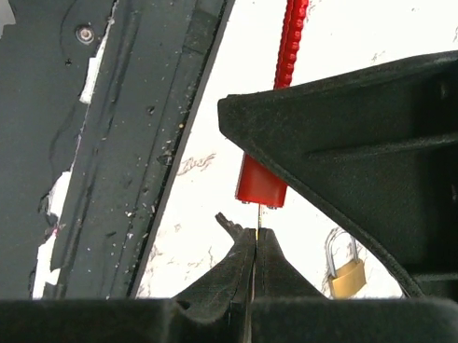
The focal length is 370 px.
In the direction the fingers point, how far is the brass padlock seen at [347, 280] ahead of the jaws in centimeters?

About 14.7 centimetres along the axis.

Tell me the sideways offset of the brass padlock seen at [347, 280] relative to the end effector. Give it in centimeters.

That's 11.0 centimetres to the right.

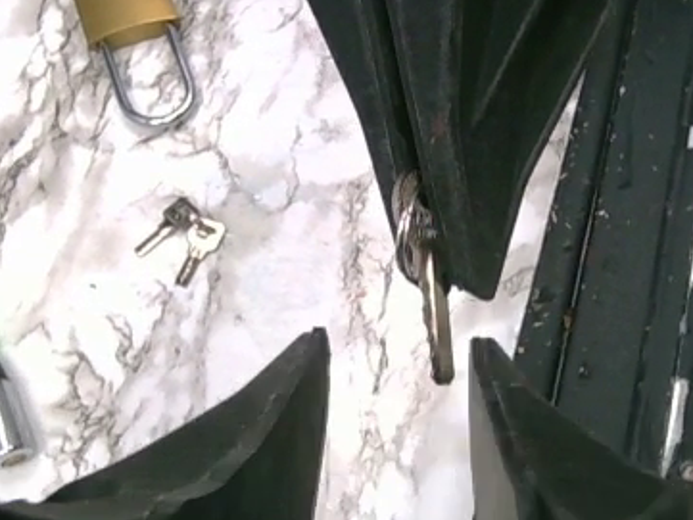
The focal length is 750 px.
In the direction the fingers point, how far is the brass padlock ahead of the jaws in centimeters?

About 33.6 centimetres along the axis.

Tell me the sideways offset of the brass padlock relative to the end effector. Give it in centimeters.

That's 18.2 centimetres to the left.

